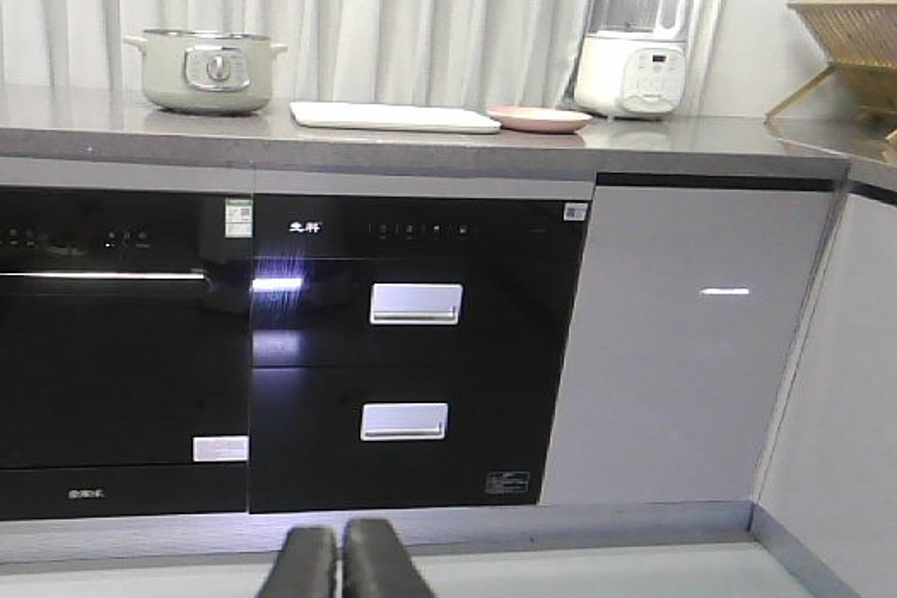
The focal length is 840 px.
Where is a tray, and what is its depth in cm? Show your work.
Location: (397, 118)
Endpoints: (290, 113), (499, 123)
Size in the image = sqrt((499 - 290)^2 + (123 - 113)^2) = 209 px
True size: about 38.4 cm
Distance from the camera = focal length * true size / size in the image = 840 * 38.4 / 209 = 154.3 cm
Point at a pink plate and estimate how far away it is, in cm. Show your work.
Location: (539, 118)
Endpoints: (489, 114), (585, 125)
Size in the image = sqrt((585 - 489)^2 + (125 - 114)^2) = 97 px
True size: about 18.1 cm
Distance from the camera = focal length * true size / size in the image = 840 * 18.1 / 97 = 156.7 cm
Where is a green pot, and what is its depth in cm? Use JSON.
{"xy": [205, 69], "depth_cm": 149.0}
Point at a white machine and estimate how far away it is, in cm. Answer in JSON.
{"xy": [629, 69], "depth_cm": 180.9}
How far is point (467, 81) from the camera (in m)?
1.973
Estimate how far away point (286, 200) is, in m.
1.389
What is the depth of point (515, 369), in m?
1.595
